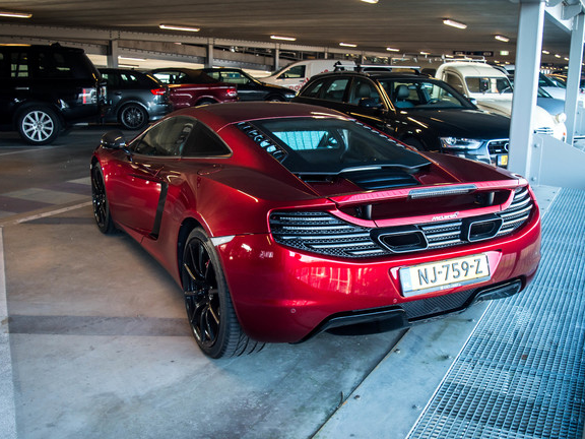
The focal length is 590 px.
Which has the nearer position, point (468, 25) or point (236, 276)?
point (236, 276)

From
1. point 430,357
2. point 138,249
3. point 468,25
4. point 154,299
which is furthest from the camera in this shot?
point 468,25

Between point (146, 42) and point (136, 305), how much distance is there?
2369cm

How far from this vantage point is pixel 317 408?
265cm

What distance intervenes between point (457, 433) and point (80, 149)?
9.77m

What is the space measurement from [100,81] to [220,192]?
927 centimetres

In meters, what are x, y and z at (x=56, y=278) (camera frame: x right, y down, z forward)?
(-1.69, 0.42, 4.23)

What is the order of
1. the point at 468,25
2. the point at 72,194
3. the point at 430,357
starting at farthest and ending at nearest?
the point at 468,25 > the point at 72,194 > the point at 430,357

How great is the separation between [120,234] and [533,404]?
3.80m

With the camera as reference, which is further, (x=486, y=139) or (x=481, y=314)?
(x=486, y=139)

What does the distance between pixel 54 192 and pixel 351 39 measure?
20.3 m

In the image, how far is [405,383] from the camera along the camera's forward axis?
279 centimetres

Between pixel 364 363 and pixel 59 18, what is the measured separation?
18.0 metres

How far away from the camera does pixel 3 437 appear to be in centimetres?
244

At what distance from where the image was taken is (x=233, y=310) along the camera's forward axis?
277 centimetres

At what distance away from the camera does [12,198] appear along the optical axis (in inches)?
266

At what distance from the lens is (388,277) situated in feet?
8.32

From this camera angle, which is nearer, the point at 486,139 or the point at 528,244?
the point at 528,244

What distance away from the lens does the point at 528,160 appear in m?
6.78

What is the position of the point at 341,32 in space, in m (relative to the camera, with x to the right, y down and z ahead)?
(1.82, -6.90, 21.65)

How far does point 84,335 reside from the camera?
11.0 ft

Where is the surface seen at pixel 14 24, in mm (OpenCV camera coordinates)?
(-9219, -6457, 19661)

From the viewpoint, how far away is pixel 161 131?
4252mm
